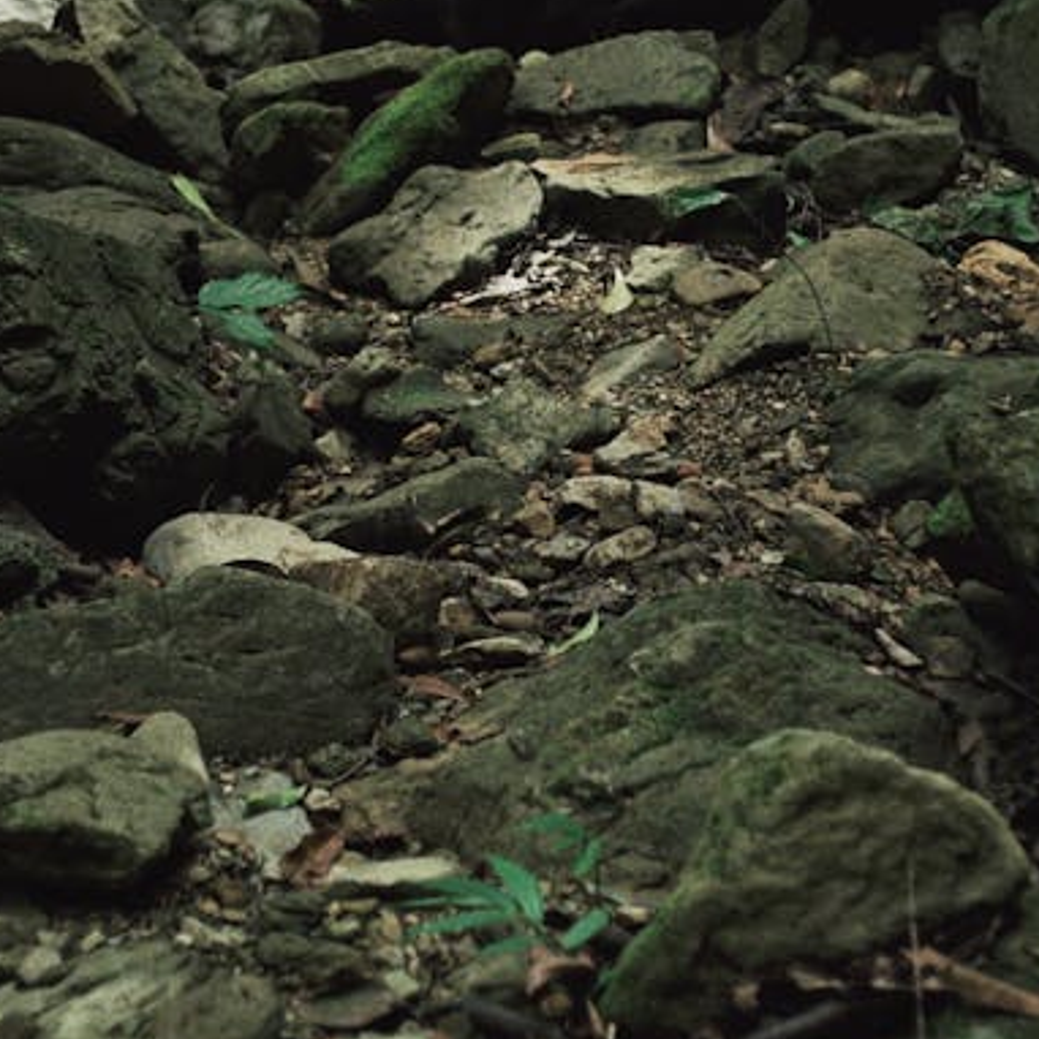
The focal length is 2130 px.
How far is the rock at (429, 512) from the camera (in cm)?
331.8
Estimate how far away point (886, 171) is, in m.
4.285
